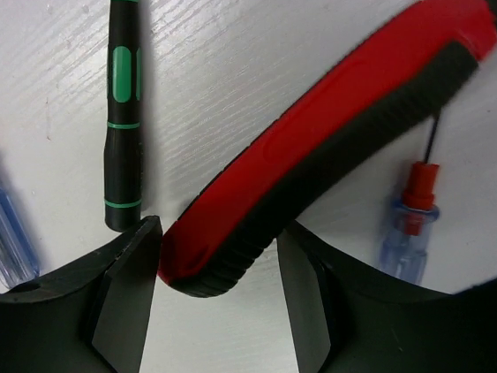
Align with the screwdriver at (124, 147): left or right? left
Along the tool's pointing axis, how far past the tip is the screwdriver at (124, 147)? 20 millimeters
